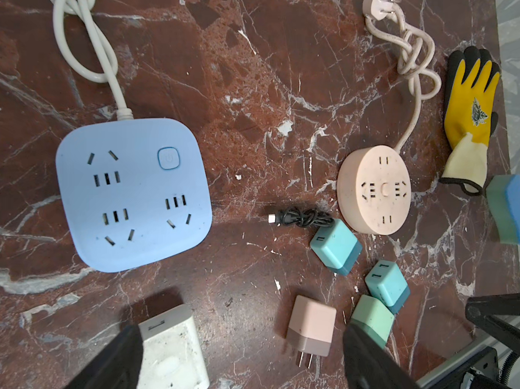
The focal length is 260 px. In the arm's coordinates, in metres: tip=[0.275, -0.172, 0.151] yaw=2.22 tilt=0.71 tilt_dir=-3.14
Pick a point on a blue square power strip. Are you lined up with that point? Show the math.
Blue square power strip: pixel (133, 192)
Spot straight below the gripper: (166, 270)
Gap right in the image ≈ -0.032 m
Gap up in the image ≈ 0.059 m
Image right, in the arm's axes = (cos(yaw), sin(yaw)) = (cos(2.22), sin(2.22)) = (-0.605, 0.797)
Image up, in the arm's axes = (-sin(yaw), cos(yaw)) = (-0.797, -0.605)
Move = gap right × image right + gap up × image up = -0.032 × (-0.605, 0.797) + 0.059 × (-0.797, -0.605) = (-0.028, -0.061) m
Goal = tip + move = (0.275, -0.172) + (-0.028, -0.061) = (0.247, -0.233) m
Distance to move = √((-0.028)² + (-0.061)²) = 0.067 m
Lined up (within 0.02 m)? 0.067 ≥ 0.02, so no
